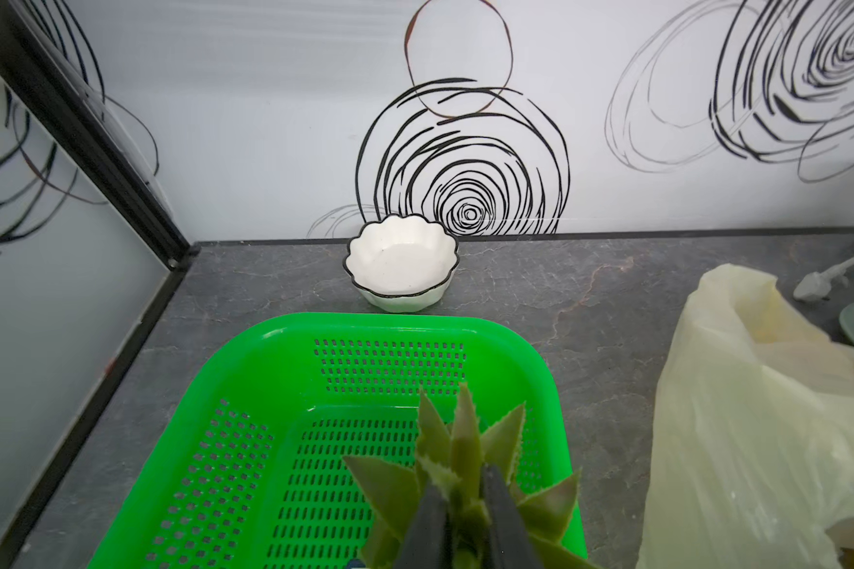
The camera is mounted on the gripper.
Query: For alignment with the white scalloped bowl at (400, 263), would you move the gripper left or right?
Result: Hmm, left.
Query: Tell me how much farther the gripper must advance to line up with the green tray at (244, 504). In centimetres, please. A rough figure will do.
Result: About 10 cm, forward only.
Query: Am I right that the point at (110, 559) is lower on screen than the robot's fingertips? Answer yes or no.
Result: Yes.
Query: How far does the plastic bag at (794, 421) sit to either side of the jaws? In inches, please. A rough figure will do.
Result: For the plastic bag at (794, 421): 6 in right.
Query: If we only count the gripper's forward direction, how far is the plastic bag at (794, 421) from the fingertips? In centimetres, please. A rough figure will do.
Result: 4 cm or so.
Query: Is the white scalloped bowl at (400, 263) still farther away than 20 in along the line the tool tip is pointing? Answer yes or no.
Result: No.
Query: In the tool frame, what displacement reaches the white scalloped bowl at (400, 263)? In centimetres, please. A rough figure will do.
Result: The gripper should go 8 cm left, 8 cm down and 35 cm forward.
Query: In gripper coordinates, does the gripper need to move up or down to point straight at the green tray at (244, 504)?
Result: In the gripper's frame, the vertical direction toward the green tray at (244, 504) is down.
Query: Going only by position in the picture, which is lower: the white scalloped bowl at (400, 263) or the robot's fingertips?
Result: The robot's fingertips are lower in the picture.
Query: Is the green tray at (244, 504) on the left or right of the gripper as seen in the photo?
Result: Looks like left.
